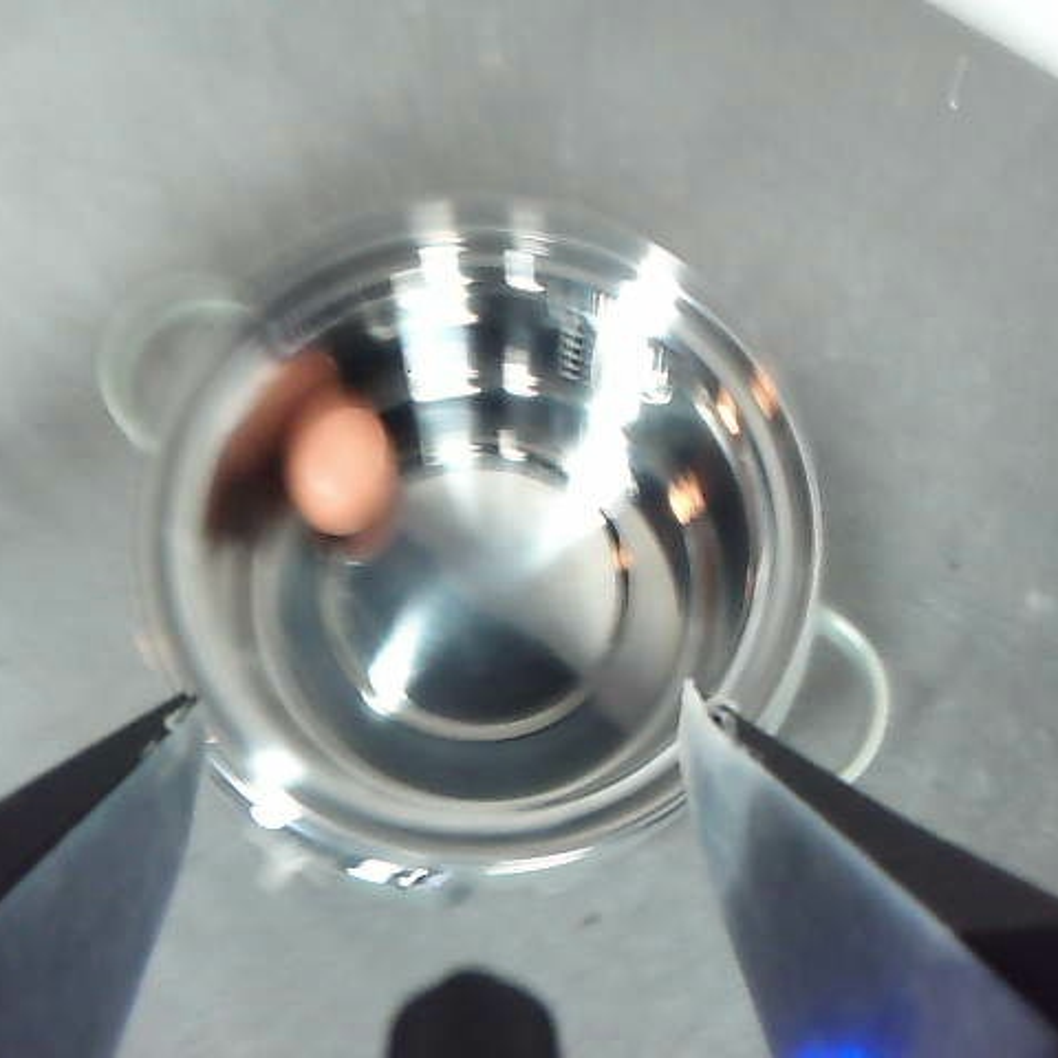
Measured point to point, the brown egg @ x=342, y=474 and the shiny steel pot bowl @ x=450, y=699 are 4 inches apart.
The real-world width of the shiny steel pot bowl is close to 9 inches.
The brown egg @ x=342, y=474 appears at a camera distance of 15 inches.
